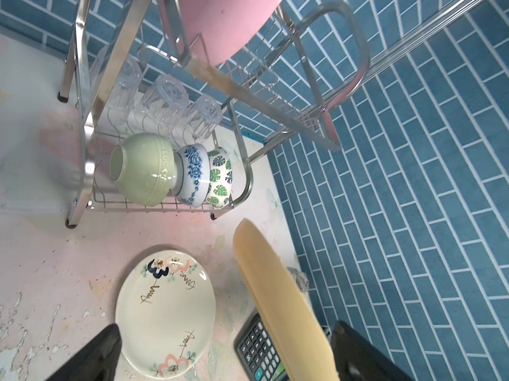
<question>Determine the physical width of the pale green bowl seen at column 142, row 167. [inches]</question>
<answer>I'd put it at 3.9 inches.</answer>
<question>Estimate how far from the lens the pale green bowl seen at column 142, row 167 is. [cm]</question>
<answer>Approximately 31.1 centimeters.</answer>
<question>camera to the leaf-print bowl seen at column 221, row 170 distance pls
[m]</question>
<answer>About 0.419 meters.</answer>
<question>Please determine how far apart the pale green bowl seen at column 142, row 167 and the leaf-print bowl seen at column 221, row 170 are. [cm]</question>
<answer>It's about 15.6 centimeters.</answer>
